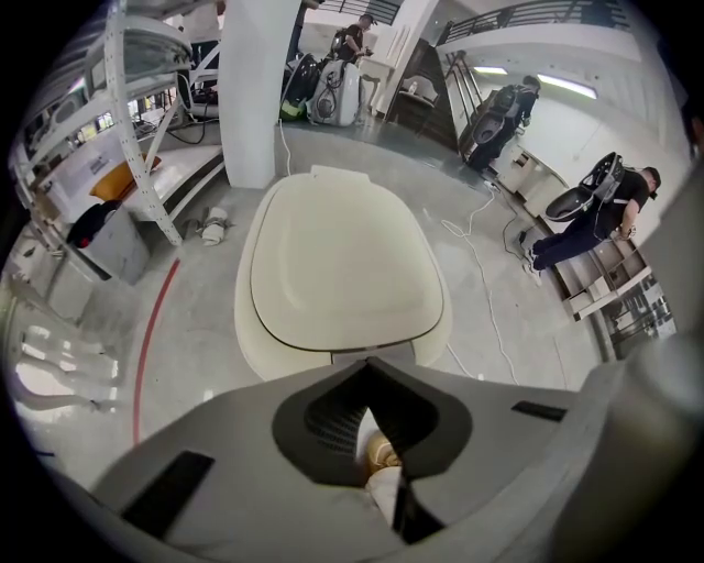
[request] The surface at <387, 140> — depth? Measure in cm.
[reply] 87.6
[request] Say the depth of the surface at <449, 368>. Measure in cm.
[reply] 54.4
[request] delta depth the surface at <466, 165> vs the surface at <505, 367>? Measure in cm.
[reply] 88.1
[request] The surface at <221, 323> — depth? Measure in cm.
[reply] 41.2
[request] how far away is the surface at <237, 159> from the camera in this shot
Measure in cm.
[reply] 57.8
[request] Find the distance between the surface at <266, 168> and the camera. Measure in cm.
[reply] 71.2
